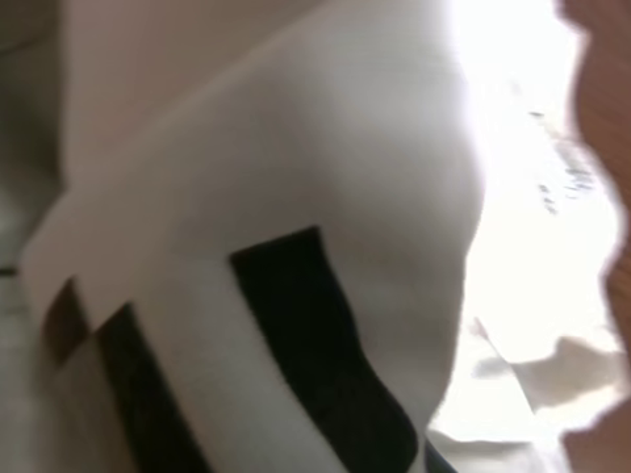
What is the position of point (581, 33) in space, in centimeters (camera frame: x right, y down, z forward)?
(20.1, -15.3, 31.0)

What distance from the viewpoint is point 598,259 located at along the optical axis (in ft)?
1.074

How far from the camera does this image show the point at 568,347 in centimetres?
31.3

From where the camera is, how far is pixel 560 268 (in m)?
0.304

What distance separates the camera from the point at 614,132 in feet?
1.083

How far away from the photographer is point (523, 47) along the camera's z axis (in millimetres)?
281

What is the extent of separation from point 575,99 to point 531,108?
5.4 cm

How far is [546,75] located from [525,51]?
0.085 ft

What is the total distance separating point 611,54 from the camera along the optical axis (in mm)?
325

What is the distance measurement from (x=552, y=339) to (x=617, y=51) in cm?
23.5

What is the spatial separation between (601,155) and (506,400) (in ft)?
0.670

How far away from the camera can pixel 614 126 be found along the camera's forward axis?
330 mm

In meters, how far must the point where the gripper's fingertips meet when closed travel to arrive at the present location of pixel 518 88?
0.264

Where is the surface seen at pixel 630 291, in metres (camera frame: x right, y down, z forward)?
(0.268, 0.046, 0.347)

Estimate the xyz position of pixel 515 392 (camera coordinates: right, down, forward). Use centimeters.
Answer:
(14.1, 10.9, 29.1)

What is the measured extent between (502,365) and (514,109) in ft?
0.569

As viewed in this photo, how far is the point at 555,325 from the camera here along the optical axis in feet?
1.000

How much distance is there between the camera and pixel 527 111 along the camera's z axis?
0.931 ft

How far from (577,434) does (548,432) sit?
0.125 ft
